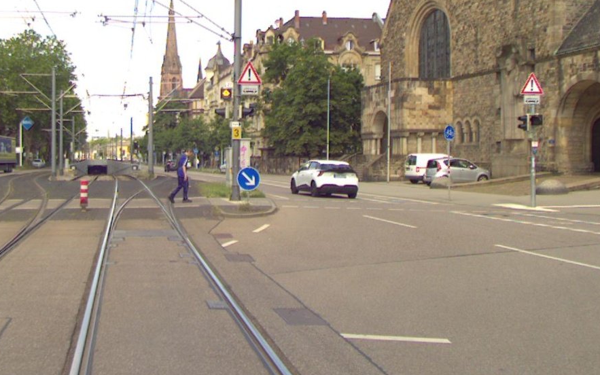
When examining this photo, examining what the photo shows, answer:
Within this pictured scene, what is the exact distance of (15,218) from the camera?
15.2 metres

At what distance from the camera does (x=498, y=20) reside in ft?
143

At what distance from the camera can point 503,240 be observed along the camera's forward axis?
43.9 feet

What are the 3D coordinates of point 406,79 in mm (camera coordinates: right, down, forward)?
(6970, -7054, 47394)

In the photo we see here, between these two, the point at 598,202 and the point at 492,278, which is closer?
the point at 492,278

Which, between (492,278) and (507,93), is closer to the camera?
(492,278)

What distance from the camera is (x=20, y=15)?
65.9 feet

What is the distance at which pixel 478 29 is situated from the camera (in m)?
45.7

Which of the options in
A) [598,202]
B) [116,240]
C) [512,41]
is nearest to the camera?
[116,240]

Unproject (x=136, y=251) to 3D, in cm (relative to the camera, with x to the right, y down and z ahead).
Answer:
(-253, 95, 1017)

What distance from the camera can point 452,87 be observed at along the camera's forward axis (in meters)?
48.4

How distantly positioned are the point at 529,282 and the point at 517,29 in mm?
35719

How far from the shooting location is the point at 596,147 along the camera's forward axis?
39.8m

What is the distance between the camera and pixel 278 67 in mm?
67798

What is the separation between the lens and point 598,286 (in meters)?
8.83

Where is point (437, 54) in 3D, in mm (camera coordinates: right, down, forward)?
(9919, -9495, 52052)

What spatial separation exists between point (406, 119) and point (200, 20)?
27.1 m

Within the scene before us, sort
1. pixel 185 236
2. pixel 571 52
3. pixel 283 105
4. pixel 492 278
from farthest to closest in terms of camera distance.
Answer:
pixel 283 105
pixel 571 52
pixel 185 236
pixel 492 278

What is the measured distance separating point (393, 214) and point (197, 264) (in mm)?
10476

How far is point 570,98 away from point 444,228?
26.1m

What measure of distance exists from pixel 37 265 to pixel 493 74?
39532mm

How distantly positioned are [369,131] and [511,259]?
42626 mm

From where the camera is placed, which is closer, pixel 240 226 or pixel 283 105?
pixel 240 226
